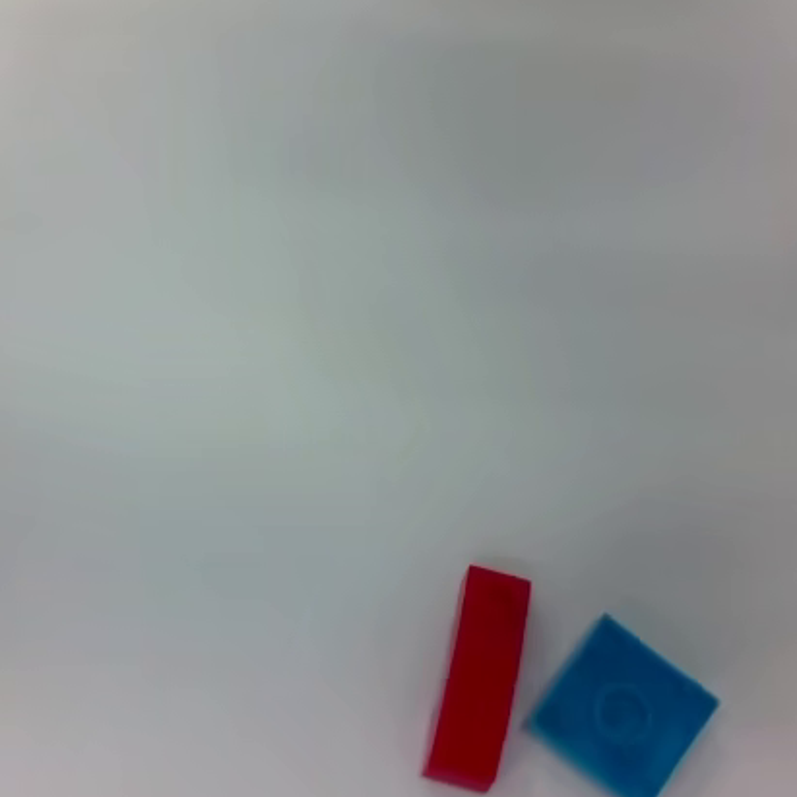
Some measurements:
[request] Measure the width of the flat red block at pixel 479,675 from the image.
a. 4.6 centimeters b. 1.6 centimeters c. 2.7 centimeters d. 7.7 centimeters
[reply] b.
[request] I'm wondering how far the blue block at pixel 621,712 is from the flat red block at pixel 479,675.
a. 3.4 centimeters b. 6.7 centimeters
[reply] a.
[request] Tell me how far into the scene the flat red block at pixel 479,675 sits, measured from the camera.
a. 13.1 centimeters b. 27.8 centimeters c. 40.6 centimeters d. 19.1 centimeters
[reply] b.
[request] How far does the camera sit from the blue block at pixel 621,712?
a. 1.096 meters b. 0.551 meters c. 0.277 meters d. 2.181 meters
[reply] c.
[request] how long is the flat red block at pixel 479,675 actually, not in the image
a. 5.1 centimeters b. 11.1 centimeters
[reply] a.
